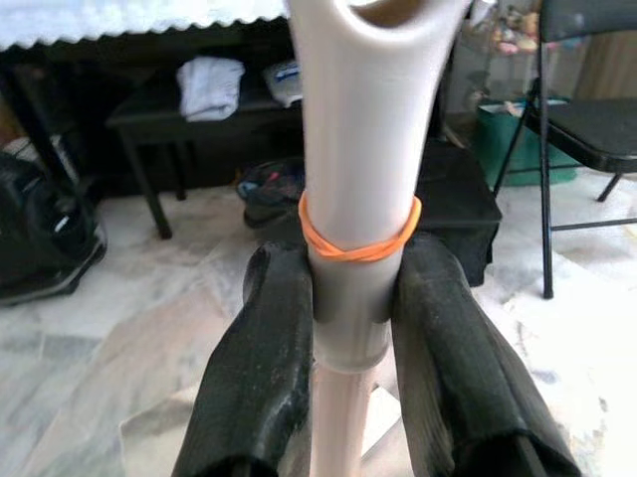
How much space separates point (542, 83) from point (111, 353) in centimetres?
126.4

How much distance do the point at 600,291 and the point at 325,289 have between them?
4.082 ft

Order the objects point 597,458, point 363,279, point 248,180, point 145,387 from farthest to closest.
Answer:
1. point 248,180
2. point 145,387
3. point 597,458
4. point 363,279

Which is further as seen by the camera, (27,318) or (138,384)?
(27,318)

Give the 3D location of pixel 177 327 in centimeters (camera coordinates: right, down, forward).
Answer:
(-38.2, 23.9, 107.4)

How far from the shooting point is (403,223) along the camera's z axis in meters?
0.076

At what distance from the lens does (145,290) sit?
119.6cm

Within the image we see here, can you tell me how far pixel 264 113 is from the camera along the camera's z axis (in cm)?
110.0

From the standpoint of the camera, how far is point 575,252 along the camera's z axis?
3.953 feet

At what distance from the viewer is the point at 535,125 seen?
106.1cm

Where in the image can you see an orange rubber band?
[360,253]

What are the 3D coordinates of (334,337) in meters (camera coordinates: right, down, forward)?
(0.003, 0.024, 0.096)

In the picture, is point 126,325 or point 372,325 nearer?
point 372,325

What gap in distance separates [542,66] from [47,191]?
4.336ft

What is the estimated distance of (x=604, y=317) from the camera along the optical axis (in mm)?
1012

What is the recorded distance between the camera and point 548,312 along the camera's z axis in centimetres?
103.5

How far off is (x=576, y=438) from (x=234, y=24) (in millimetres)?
1259

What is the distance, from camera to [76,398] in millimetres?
928
